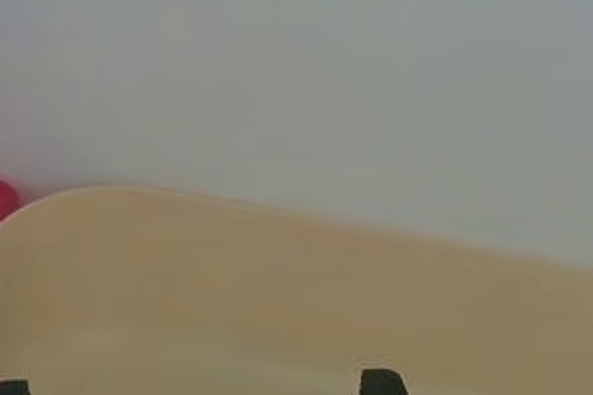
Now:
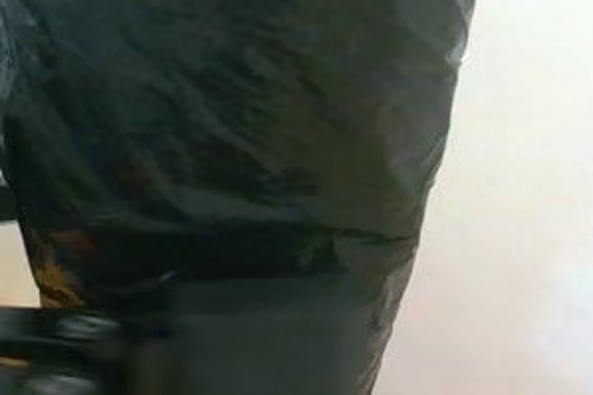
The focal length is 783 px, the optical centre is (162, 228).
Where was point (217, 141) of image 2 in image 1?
out of view
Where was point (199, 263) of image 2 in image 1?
out of view
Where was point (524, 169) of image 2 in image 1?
out of view
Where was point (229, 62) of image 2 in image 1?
out of view
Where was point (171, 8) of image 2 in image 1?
out of view
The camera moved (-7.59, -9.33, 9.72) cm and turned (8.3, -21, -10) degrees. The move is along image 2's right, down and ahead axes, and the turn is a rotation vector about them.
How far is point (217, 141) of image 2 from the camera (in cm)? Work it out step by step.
Match in image 1: out of view, so can't triangulate
Depth by eye ≈ 7.8 cm
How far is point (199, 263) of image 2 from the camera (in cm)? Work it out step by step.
Match in image 1: out of view, so can't triangulate
Depth by eye ≈ 8.6 cm
